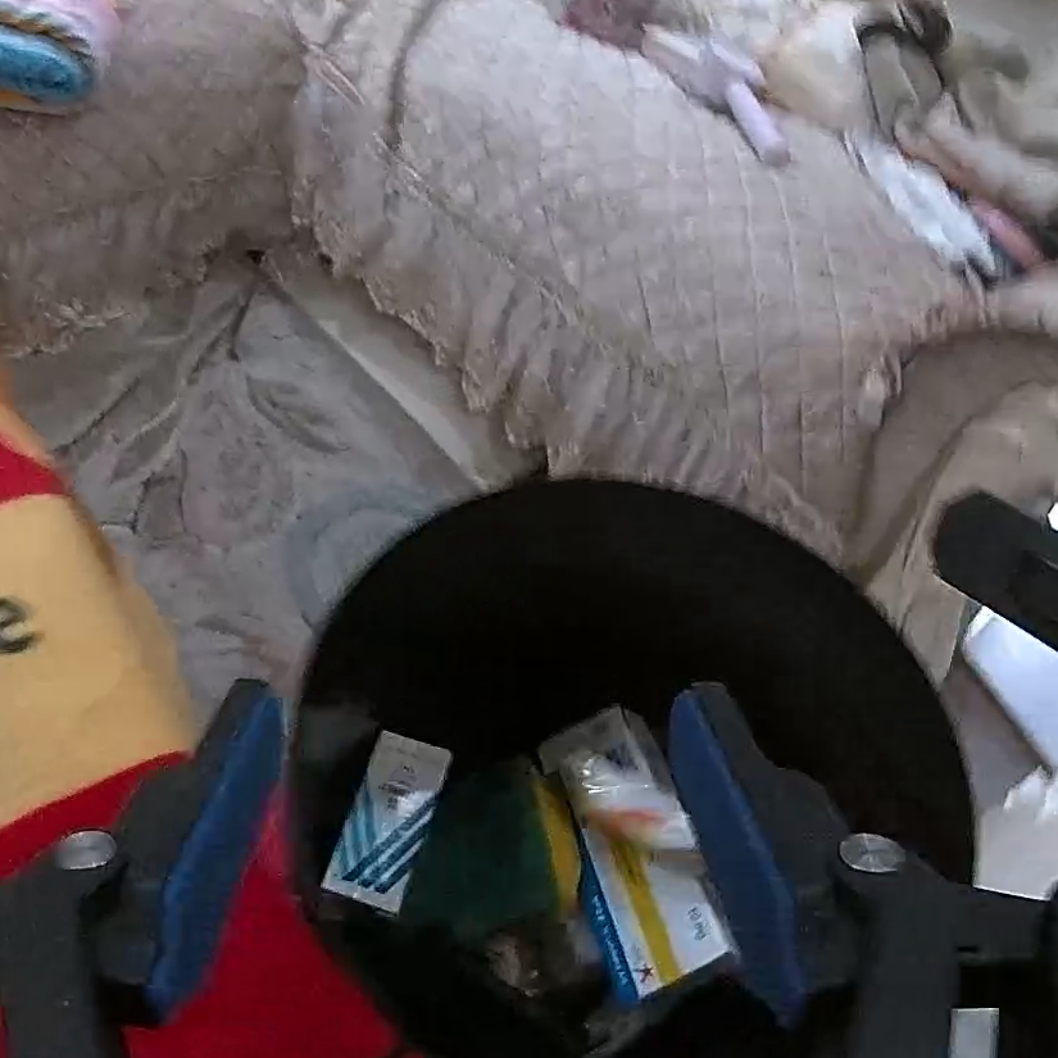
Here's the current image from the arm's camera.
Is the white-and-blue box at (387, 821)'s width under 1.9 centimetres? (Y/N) N
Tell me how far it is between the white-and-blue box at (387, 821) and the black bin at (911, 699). 19.0 centimetres
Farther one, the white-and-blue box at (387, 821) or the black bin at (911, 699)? the white-and-blue box
